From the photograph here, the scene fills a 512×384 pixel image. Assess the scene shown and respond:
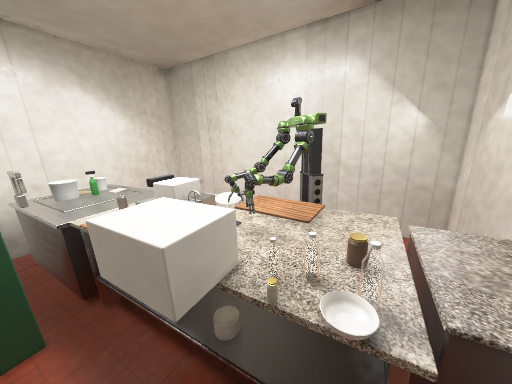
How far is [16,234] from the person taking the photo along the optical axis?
281.4 cm

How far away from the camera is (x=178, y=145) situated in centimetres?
490.4

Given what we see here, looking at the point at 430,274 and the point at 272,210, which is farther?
the point at 272,210

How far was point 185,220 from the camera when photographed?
84.7cm

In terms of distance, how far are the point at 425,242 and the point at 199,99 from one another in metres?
4.429

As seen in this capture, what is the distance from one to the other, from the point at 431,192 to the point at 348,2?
266.9 cm

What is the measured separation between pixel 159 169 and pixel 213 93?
2091mm

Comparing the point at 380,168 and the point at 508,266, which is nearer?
the point at 508,266

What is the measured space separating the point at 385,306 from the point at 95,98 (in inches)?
184.90

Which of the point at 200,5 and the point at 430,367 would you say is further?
the point at 200,5

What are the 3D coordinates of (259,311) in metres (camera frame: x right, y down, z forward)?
(0.024, 0.832, 1.393)

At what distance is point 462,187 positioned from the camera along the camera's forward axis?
237.7 cm

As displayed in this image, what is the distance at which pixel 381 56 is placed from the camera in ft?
8.558

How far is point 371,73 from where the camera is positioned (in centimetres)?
270.2

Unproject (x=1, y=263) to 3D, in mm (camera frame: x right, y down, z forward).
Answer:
(-1685, 473, 1324)

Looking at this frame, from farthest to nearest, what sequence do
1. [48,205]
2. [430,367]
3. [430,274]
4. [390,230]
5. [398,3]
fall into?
[398,3]
[48,205]
[390,230]
[430,274]
[430,367]

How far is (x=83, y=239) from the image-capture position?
69.02 inches

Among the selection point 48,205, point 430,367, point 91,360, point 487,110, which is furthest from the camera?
point 48,205

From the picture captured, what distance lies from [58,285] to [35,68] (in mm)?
2988

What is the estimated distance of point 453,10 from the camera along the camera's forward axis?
2.212 m

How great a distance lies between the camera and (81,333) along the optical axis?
5.445 ft

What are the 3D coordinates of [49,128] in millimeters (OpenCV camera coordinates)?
(-3097, -952, 2999)

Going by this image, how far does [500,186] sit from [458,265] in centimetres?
153.4
